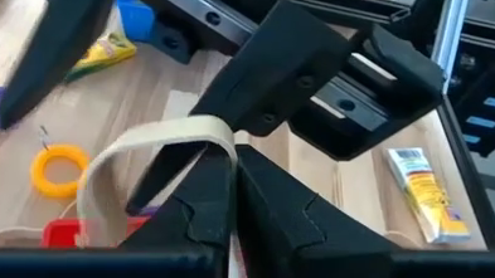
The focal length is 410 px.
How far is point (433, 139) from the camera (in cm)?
45.2
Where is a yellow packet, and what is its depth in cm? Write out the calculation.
Location: (443, 227)
Edge pixels: (404, 149), (450, 241)
Apparent span = √((450 - 404)² + (241 - 149)²) = 103 px
Real span ≈ 9.4 cm
Distance = focal length · real span / apparent span = 410 · 9.4 / 103 = 37.4 cm
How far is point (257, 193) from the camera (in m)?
0.078
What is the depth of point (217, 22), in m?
0.155
